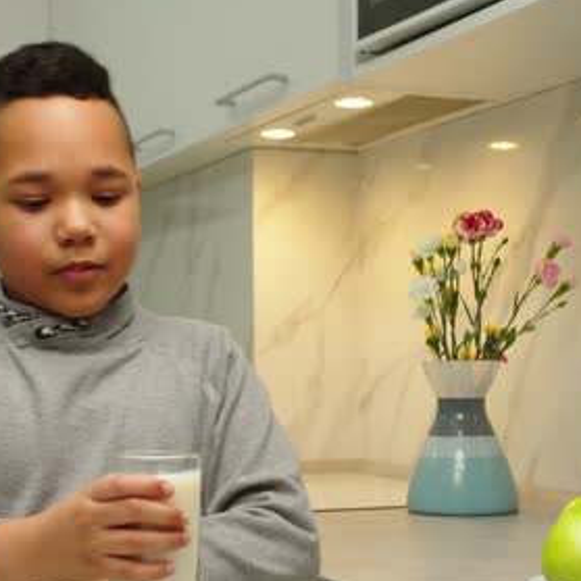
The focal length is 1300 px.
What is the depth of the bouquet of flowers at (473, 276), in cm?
174.8
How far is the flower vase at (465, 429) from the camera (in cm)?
170.7
